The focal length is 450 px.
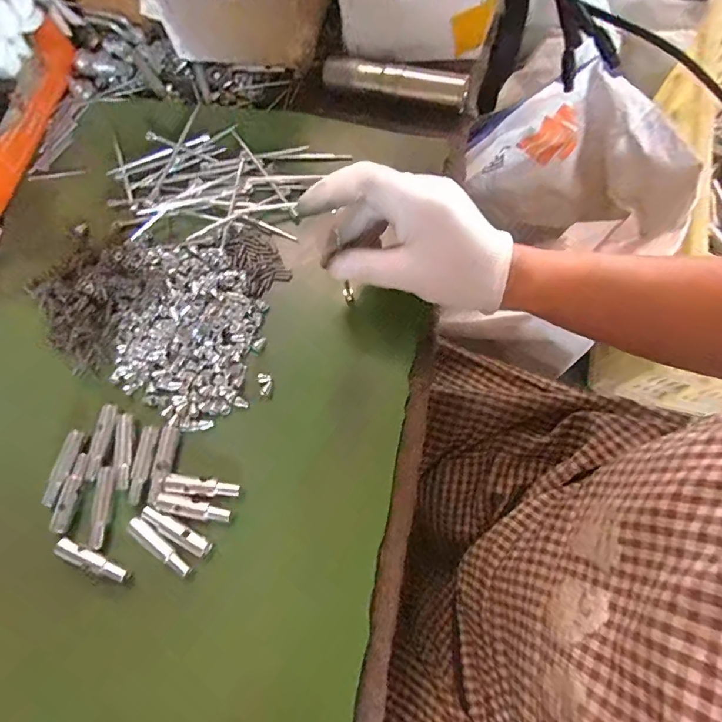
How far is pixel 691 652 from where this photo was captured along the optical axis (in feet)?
0.586

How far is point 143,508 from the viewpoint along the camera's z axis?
0.970ft

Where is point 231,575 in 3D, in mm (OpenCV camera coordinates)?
(-84, 140, 291)

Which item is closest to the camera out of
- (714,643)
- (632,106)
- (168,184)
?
(714,643)

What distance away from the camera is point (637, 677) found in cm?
19.8

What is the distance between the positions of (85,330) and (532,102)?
49.0 centimetres

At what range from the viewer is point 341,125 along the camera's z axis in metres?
0.380

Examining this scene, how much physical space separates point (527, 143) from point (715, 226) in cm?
34.8

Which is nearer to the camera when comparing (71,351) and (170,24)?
(71,351)

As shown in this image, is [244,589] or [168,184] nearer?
[244,589]

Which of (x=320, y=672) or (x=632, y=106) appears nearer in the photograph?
(x=320, y=672)

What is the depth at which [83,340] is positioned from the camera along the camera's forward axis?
331 millimetres

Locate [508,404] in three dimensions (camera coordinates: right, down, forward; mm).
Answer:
(132, 39, 398)

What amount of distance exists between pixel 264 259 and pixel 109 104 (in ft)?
0.716

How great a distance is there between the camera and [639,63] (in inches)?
29.44

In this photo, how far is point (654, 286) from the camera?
0.297 meters

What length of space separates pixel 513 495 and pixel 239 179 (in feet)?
1.193

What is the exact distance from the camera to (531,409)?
1.317 ft

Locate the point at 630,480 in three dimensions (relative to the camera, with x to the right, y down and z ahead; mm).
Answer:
(158, 70, 261)

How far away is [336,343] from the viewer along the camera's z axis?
0.327 metres

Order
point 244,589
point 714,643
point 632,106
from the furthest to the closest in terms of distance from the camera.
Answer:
point 632,106 > point 244,589 > point 714,643

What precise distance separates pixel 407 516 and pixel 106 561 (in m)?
0.198

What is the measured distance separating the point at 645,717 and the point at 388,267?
0.249m
